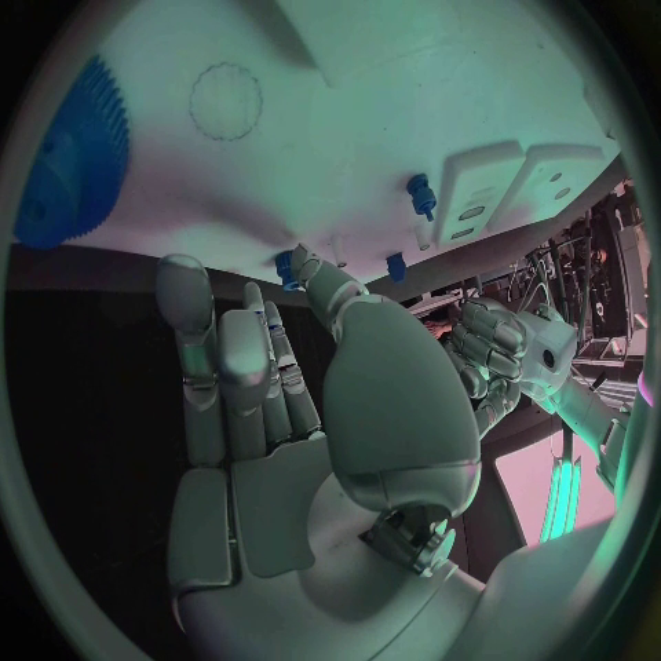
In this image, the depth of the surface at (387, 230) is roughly 13.6 centimetres.
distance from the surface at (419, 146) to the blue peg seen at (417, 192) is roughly 2.3 centimetres
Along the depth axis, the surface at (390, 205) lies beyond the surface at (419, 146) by 4.2 centimetres.
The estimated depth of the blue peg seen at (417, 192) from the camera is 8.5 centimetres.
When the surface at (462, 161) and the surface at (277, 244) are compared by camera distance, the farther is the surface at (277, 244).
